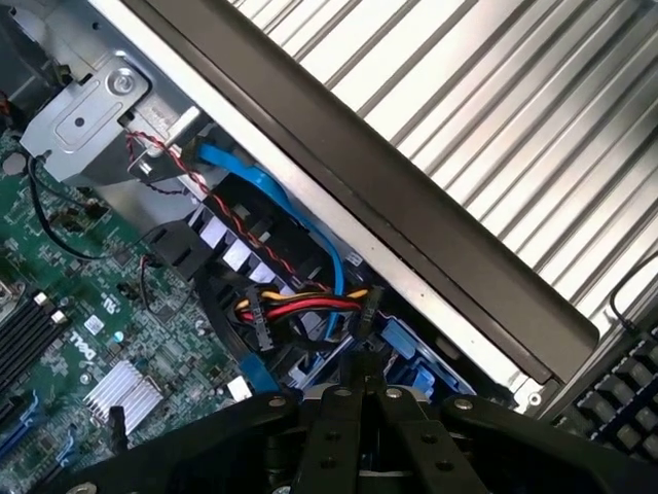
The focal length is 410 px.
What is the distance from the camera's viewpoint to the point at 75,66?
0.265 meters

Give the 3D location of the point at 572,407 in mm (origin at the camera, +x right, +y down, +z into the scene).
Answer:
(188, 120, 308)

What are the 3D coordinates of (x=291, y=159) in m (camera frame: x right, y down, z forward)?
(-0.017, -0.041, 0.180)

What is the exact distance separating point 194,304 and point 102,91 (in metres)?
0.166

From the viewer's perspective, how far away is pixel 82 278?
13.07 inches

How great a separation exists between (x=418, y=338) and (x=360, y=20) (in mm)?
318

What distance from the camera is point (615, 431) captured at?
29.3cm

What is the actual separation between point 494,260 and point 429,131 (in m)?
0.221

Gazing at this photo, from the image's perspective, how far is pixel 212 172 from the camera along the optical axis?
9.90 inches

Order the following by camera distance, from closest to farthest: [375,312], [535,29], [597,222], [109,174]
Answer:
[375,312], [109,174], [597,222], [535,29]

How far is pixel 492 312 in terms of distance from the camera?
0.549ft

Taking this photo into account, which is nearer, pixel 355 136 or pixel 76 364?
pixel 355 136

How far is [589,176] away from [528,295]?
0.826ft

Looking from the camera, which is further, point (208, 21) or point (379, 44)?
point (379, 44)

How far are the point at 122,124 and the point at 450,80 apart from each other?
27.7 cm

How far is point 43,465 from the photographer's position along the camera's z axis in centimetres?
31.5

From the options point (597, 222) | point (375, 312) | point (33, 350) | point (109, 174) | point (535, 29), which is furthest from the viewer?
point (535, 29)

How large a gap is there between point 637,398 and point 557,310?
200mm

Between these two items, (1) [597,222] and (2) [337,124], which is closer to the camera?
(2) [337,124]

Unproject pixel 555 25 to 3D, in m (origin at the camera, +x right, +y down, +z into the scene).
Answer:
(0.211, -0.210, 0.372)

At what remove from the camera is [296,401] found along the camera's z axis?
103mm

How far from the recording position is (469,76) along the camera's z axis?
367mm

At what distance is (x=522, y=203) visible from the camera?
0.352 meters
